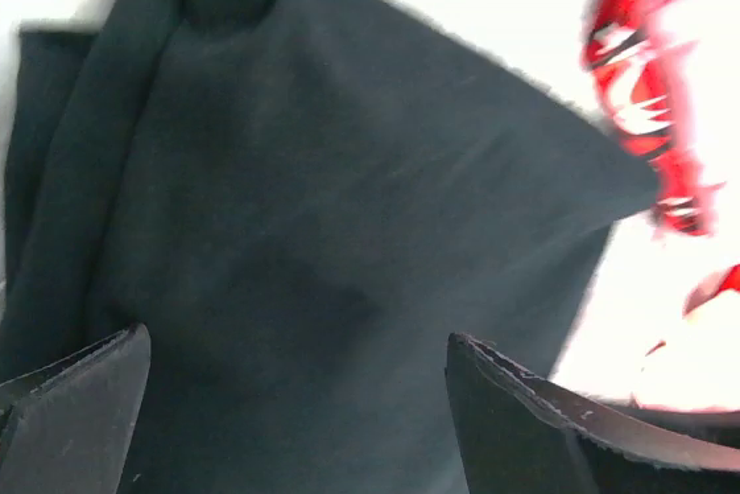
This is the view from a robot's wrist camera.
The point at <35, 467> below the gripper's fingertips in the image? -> Yes.
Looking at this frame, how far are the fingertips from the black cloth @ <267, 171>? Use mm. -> The black cloth @ <267, 171> lies roughly 49 millimeters from the fingertips.
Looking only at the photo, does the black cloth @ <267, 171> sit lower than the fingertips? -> No.
